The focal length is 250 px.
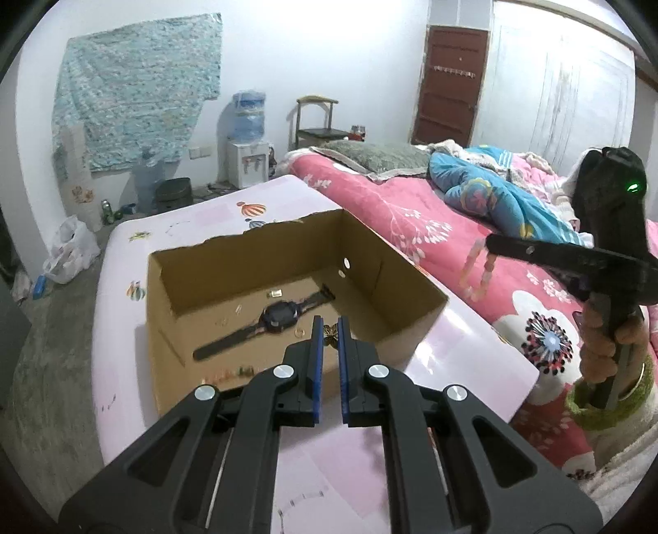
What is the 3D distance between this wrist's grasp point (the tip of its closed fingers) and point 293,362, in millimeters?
49

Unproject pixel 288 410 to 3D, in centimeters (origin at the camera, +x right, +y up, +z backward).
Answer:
(-1.2, -4.2, -6.2)

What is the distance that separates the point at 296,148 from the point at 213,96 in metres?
0.86

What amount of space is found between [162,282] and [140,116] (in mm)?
1690

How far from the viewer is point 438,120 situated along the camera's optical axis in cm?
235.8

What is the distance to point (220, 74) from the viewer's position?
1276 mm

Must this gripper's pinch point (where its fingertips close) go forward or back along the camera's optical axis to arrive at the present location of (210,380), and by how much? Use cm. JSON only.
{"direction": "forward", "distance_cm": 11.4}

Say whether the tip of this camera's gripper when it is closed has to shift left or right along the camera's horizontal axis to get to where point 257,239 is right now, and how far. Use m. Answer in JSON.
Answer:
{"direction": "left", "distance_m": 0.095}

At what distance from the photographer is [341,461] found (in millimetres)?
198

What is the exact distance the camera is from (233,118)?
1561mm

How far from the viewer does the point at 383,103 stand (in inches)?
88.21

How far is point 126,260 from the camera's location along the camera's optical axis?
38.1 centimetres

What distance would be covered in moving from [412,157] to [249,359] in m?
0.89

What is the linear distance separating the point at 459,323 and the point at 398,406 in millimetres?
340

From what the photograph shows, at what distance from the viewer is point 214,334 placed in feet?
0.97

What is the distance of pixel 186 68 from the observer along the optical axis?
1.10m

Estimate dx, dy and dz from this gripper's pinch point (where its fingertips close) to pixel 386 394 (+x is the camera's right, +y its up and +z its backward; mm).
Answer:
(16, -4, 65)

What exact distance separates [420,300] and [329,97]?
221.1 centimetres

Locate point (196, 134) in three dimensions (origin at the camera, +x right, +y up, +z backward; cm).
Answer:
(-97.7, 93.5, -146.3)

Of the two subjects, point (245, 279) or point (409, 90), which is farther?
point (409, 90)

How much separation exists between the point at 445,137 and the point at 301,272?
2792 mm

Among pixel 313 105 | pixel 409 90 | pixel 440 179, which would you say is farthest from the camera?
pixel 409 90

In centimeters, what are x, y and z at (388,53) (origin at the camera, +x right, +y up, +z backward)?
(58.7, 215.0, -186.6)

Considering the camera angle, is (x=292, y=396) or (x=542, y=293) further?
(x=542, y=293)

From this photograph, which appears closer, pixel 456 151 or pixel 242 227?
pixel 242 227

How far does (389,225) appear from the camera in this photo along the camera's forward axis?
50.3 centimetres

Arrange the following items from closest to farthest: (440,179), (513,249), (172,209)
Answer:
(513,249), (440,179), (172,209)
